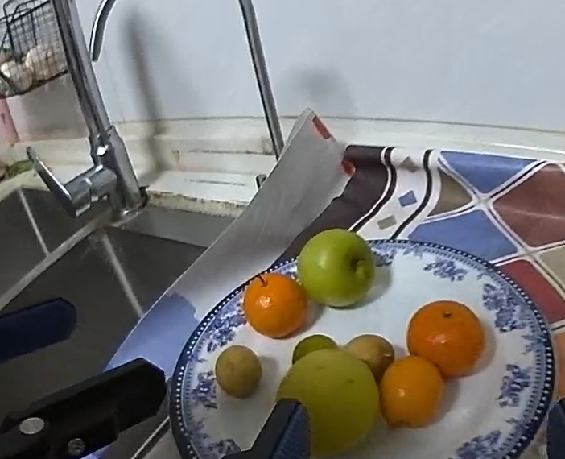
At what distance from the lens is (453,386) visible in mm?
240

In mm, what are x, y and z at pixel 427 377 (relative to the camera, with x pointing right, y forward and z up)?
(68, 222, -71)

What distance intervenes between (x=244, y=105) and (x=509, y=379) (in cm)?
40.6

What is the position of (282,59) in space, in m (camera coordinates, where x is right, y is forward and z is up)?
(-0.007, 0.471, 0.166)

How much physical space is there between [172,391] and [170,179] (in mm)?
379

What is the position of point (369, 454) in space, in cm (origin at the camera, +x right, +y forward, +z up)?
(3.8, 21.8, -10.7)

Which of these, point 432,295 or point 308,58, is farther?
point 308,58

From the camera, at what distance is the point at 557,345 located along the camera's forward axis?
0.243 meters

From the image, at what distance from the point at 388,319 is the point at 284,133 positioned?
269 mm

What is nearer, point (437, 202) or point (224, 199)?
point (437, 202)

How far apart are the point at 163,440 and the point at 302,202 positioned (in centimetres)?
22.2

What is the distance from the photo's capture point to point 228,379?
0.270 meters

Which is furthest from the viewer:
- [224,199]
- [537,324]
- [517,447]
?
[224,199]

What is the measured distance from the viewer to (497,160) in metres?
0.358

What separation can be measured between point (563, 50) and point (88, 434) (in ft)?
1.204

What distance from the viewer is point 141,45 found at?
58.5 cm

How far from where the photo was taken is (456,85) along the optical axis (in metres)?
0.377

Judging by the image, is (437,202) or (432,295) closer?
(432,295)

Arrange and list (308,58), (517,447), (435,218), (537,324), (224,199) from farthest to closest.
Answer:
(224,199), (308,58), (435,218), (537,324), (517,447)

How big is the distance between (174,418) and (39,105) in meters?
0.811

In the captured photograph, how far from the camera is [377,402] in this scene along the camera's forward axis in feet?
0.693

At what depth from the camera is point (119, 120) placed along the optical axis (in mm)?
696

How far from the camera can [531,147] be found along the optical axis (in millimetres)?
359
